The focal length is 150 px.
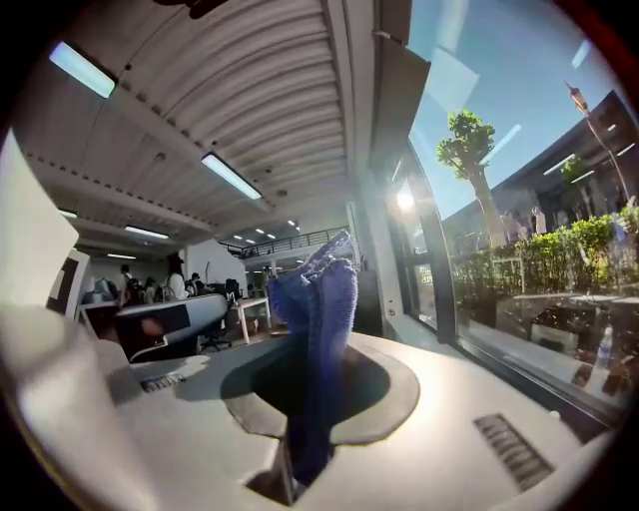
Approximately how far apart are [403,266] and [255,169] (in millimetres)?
2886

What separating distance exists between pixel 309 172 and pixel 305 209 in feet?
3.659

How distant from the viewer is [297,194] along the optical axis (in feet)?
11.185

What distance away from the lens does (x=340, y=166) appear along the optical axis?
262.0cm

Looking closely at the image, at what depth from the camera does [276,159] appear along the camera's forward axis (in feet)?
7.206

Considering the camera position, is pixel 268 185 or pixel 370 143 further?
pixel 268 185

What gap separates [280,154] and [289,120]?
0.633 metres

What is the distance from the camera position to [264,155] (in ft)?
6.727

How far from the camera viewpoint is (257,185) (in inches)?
109.29

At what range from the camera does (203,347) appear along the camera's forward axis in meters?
2.183

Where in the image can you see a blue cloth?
(321, 300)

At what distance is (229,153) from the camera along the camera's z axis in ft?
5.955

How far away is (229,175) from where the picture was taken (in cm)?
183.6

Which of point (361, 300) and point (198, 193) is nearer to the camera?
point (361, 300)

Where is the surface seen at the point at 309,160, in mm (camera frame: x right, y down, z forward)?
(-243, -1689, 2357)

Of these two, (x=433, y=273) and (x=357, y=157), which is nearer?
(x=433, y=273)

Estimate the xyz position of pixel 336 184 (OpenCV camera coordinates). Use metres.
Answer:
(0.320, -1.672, 3.248)

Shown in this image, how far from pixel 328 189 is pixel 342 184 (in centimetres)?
35.6
